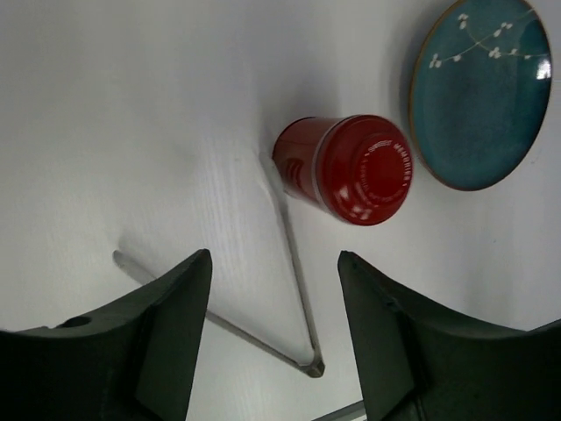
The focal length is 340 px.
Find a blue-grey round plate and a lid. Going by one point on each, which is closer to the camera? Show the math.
Blue-grey round plate: pixel (482, 83), depth ≈ 40.1 cm
Lid: pixel (365, 162), depth ≈ 23.9 cm
Comparison: 23.9 < 40.1
Closer: lid
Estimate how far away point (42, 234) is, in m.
0.284
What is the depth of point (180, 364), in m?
0.100
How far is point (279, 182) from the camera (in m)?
0.349
